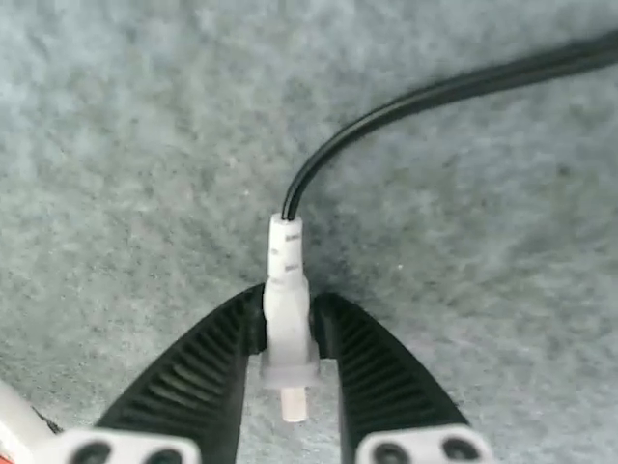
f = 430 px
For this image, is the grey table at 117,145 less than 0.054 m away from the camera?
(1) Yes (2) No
(2)

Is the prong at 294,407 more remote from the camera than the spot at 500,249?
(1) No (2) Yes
(2)

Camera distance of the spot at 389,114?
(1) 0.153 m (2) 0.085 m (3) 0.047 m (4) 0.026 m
(2)

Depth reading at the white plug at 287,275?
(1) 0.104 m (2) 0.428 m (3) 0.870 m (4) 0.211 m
(1)

